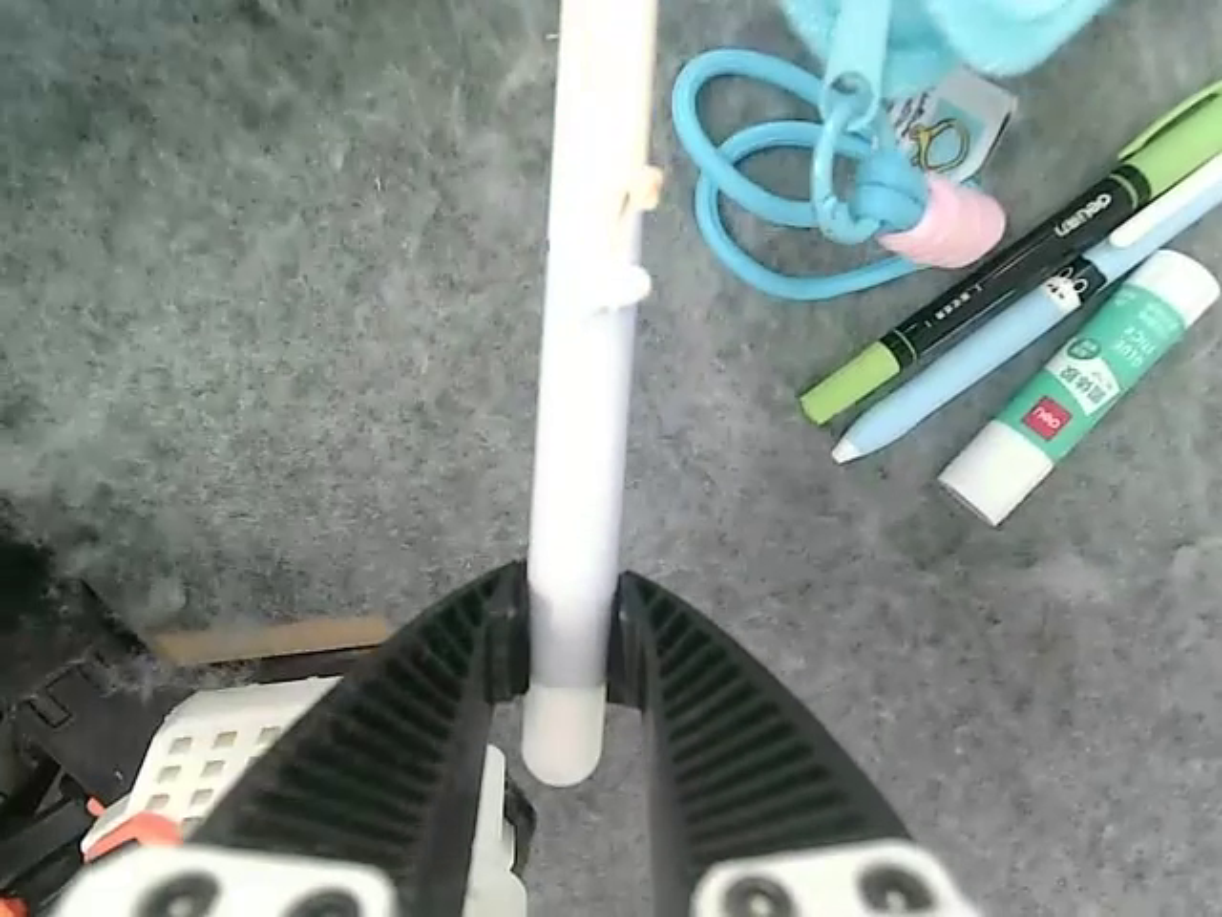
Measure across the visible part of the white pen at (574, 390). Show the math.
Actual size ≈ 1.2 cm
Edge pixels: (539, 389), (628, 394)
Size in pixels = √((628 − 539)² + (394 − 389)²) = 89 px
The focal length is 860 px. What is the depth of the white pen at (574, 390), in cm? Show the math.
Distance = focal length × actual size ÷ size in pixels = 860 × 1.2 ÷ 89 = 11.6 cm
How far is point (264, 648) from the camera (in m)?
0.231
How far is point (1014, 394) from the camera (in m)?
0.231
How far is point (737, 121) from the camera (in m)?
0.211
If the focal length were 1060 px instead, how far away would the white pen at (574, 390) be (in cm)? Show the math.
Distance = focal length × actual size ÷ size in pixels = 1060 × 1.2 ÷ 89 = 14.3 cm
